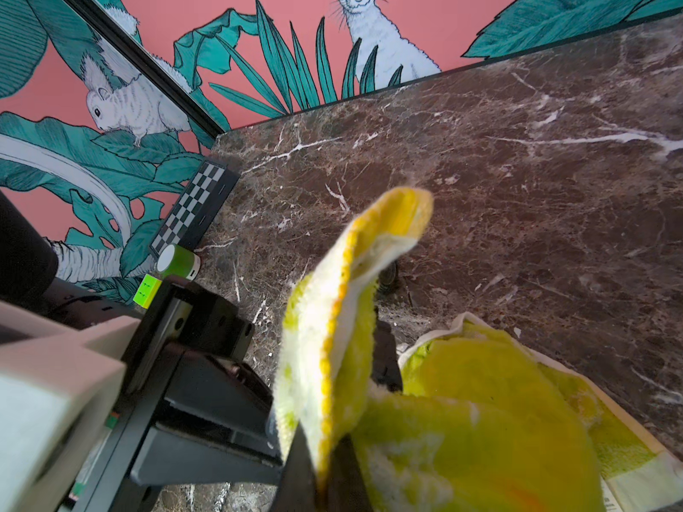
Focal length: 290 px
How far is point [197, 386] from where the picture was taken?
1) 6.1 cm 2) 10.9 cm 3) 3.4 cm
2
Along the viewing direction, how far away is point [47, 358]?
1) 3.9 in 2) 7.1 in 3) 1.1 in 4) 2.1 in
4
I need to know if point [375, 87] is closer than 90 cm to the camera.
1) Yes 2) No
1
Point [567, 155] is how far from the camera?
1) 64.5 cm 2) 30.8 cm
2
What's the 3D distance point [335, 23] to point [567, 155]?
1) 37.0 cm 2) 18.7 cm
1
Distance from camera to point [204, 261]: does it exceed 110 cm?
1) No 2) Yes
1
